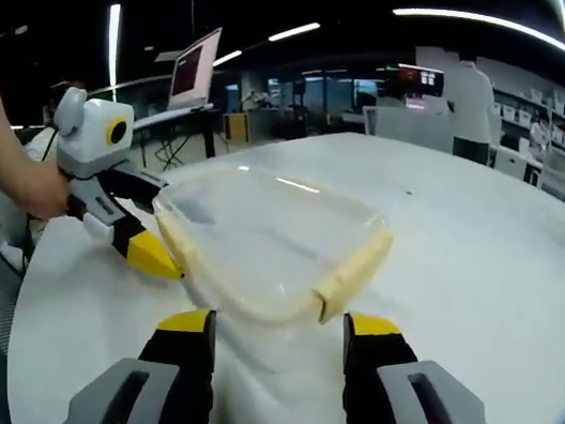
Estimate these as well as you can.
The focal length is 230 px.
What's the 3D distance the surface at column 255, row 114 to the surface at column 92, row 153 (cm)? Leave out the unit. 523.1
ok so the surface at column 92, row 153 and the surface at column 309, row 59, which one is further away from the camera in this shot surface at column 309, row 59
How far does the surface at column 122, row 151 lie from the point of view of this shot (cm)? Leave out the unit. 18.3
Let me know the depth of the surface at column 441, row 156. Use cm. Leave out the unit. 64.1
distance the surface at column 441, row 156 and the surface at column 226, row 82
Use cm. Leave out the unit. 566.0
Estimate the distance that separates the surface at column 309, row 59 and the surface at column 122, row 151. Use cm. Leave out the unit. 544.3
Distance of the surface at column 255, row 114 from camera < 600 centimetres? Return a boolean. true
